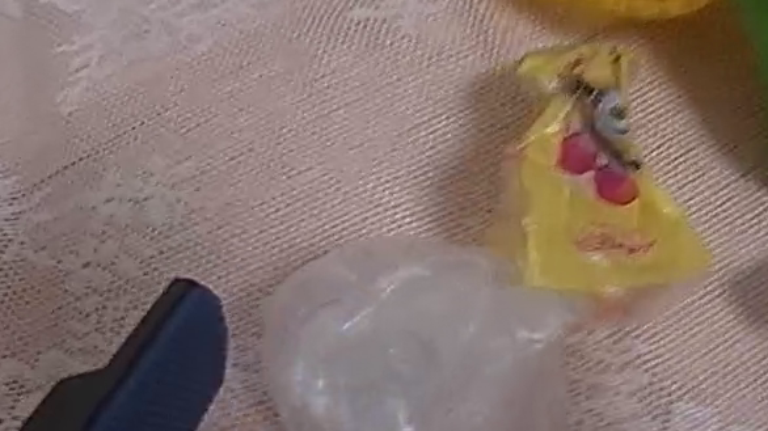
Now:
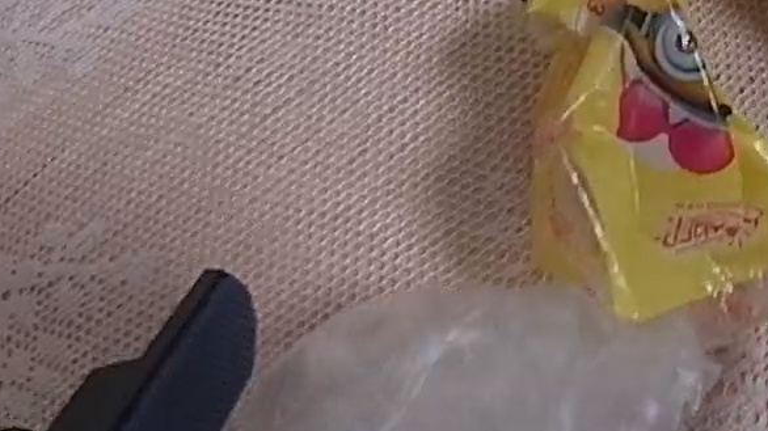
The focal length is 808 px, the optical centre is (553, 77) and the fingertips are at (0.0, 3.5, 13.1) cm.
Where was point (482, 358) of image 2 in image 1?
[428, 284]
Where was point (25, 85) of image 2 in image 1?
[153, 52]
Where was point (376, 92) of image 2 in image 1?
[413, 109]
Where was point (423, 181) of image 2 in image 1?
[434, 178]
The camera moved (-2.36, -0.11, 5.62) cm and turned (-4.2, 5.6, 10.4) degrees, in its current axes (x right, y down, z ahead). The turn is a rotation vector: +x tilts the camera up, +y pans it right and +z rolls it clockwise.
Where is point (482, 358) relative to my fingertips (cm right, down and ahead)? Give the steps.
Same point in image 1: (428, 284)
Lens distortion: small
Without the rotation = (428, 284) rotated by (4.2, -5.6, -10.4) degrees = (383, 251)
Shift in y = 251 - 358 = -107 px
Pixels from centre = 251 - 77 = 174 px
Depth = (focal length × move down - pixels from centre × move ahead) / shift = (808 × (-0.11) - 174 × 5.62) / (-107) = (-88.88 - 977.88) / (-107) = -1066.76 / (-107) = 10.0 cm
Right of the camera ≈ -0.9 cm
Down from the camera ≈ 3.7 cm
Offset = (right, down, depth) - fingertips = (-0.9, 3.7, 10.0) - (0.0, 3.5, 13.1) = (-0.9, 0.2, -3.1) cm
Between the fingers? maybe
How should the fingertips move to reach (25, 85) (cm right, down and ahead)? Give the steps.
Same point in image 1: (153, 52)
Lens distortion: too large to triangulate
Estimated depth ≈ 15.4 cm
Right of the camera ≈ -11.9 cm
Down from the camera ≈ 0.2 cm
Offset = (right, down, depth) - fingertips = (-11.9, 0.2, 15.4) - (0.0, 3.5, 13.1) = (-11.9, -3.3, 2.3) cm
Between the fingers? no
